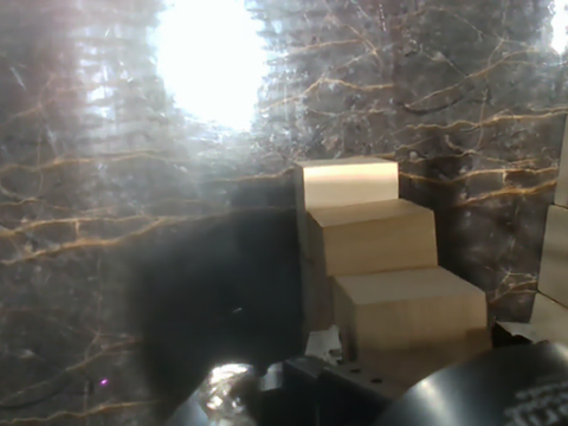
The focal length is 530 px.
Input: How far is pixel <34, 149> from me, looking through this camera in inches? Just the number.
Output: 12.0
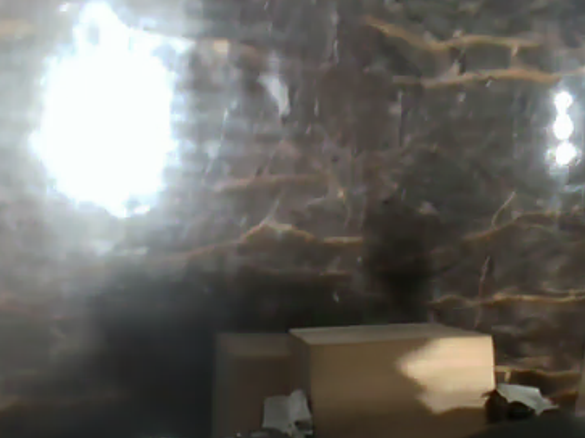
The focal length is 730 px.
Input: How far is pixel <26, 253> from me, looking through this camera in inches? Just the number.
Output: 11.1
